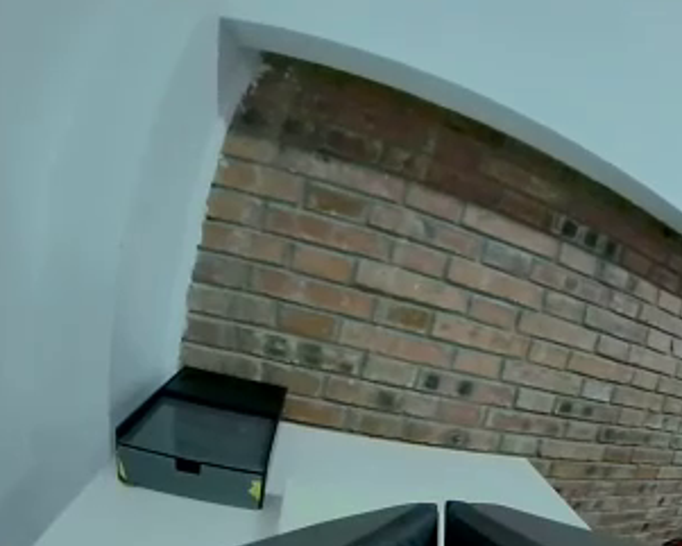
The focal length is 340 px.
Q1. Estimate depth: the black tray located at x=202, y=436. A rough figure will do. Use a full sentence.
A1. In camera coordinates, the black tray located at x=202, y=436 has a depth of 55 cm.

Q2. Which sits closer to the camera, the panel located at x=361, y=483 or the spot at pixel x=601, y=451, in this frame? Use a full sentence.
A2. Of the panel located at x=361, y=483 and the spot at pixel x=601, y=451, the lower depth value goes to the panel located at x=361, y=483.

Q3. Please tell me the depth of the spot at pixel x=529, y=98 as seen from the camera. A rough figure will do. Tell me briefly.
A3. The spot at pixel x=529, y=98 sits 61 cm from the camera.

Q4. How far into the scene is the brick wall located at x=508, y=329, counting from the camera? A rough figure will do. Use a full sentence.
A4. The brick wall located at x=508, y=329 appears at a camera distance of 79 cm.

